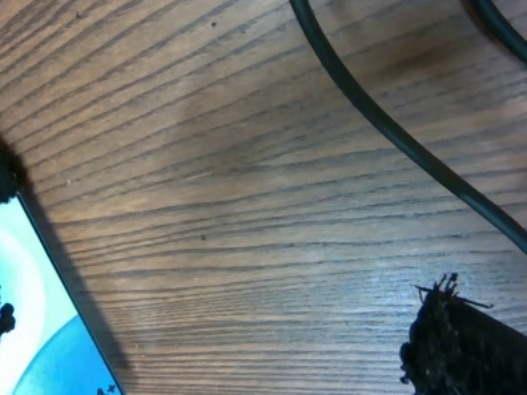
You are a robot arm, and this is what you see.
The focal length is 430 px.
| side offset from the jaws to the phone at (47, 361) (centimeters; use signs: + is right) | -8.2 |
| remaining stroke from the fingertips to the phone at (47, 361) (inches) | 3.2 |
